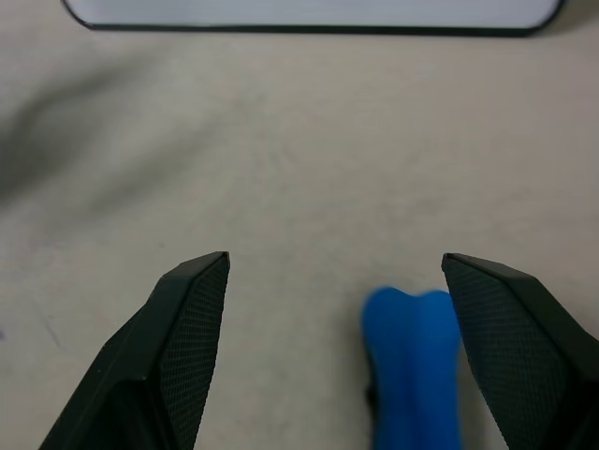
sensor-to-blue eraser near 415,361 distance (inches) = 4.6
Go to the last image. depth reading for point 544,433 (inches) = 2.5
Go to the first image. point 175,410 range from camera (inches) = 2.5
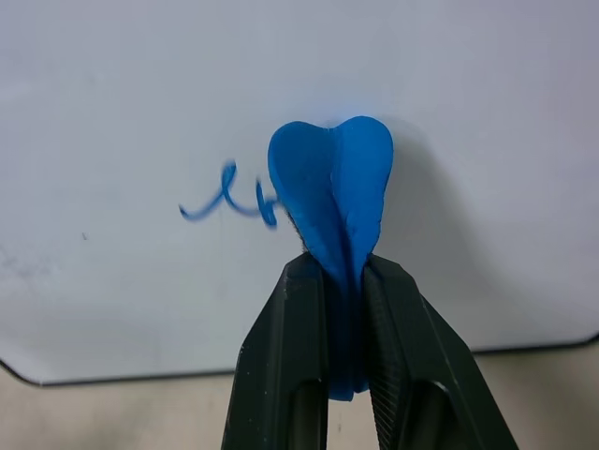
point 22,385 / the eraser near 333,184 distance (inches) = 9.2
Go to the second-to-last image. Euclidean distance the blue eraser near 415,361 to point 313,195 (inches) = 3.4
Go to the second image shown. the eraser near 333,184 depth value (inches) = 3.8
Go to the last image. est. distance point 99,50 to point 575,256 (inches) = 6.7
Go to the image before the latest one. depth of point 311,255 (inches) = 6.3
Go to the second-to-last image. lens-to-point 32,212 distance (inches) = 7.6
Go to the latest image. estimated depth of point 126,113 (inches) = 4.5
